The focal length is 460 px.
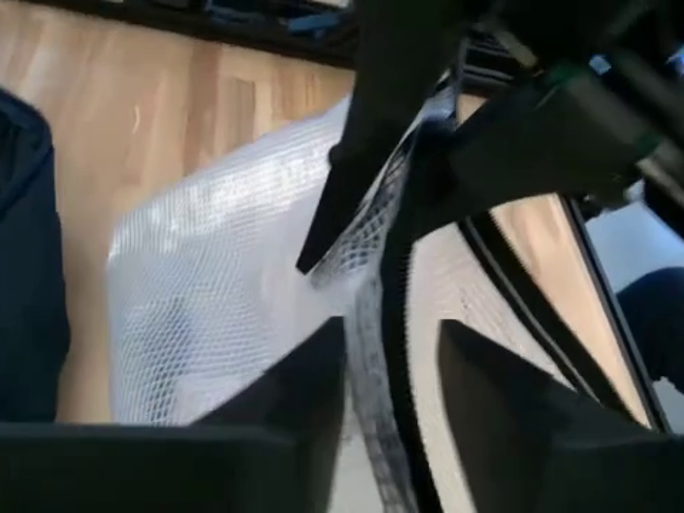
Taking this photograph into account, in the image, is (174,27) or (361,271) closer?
(361,271)

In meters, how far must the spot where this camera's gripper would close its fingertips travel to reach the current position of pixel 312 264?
0.042

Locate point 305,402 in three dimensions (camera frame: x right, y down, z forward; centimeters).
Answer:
(-0.5, 2.1, 6.5)

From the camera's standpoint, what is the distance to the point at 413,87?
0.327 feet

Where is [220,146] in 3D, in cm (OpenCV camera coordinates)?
(-9.6, -8.7, 36.7)

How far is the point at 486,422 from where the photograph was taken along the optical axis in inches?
2.94

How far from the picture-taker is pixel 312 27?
44.6cm

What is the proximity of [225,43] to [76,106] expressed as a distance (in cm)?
15.4

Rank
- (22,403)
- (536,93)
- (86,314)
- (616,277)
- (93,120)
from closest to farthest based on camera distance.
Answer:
(536,93)
(22,403)
(86,314)
(93,120)
(616,277)

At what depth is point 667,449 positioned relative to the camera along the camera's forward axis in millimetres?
37

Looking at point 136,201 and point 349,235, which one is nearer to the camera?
point 349,235

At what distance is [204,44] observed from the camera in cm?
43.2

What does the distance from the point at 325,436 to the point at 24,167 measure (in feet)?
0.809

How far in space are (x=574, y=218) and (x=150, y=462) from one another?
1.585 ft

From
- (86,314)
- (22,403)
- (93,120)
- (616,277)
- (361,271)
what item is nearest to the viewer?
(361,271)

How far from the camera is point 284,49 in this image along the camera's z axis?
17.64 inches

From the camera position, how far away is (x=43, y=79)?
1.165 feet

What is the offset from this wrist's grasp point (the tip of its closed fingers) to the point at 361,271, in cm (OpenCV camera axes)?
(-0.8, -1.6, 1.6)

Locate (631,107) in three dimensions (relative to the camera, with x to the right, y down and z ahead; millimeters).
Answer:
(60, -31, 94)

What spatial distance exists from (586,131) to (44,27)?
44.8cm

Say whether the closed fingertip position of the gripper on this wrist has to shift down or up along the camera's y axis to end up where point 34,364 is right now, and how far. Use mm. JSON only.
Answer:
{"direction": "down", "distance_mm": 30}

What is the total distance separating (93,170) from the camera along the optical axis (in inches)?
12.70

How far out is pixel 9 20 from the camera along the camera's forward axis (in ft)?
1.239

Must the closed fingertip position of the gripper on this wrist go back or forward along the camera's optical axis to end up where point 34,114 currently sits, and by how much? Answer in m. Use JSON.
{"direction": "forward", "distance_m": 0.138}

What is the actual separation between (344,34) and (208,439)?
0.467 meters

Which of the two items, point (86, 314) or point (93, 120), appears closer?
point (86, 314)

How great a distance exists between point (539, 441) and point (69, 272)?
0.949 feet
